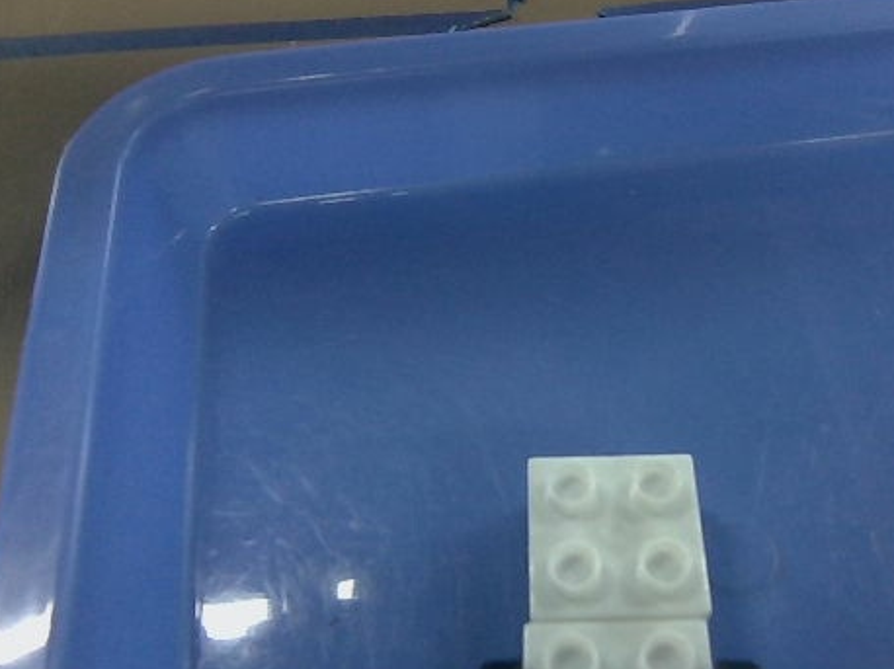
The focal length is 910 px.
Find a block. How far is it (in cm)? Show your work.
Location: (615, 543)
Opposite edges: (530, 539), (702, 535)
Size in pixels = sqrt((702 - 530)**2 + (539 - 535)**2) = 172 px
Physical size ~ 3.2 cm
Depth = focal length * physical size / size in pixels = 910 * 3.2 / 172 = 16.9 cm
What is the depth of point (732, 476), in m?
0.20
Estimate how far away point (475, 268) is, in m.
0.23
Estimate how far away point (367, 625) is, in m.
0.18
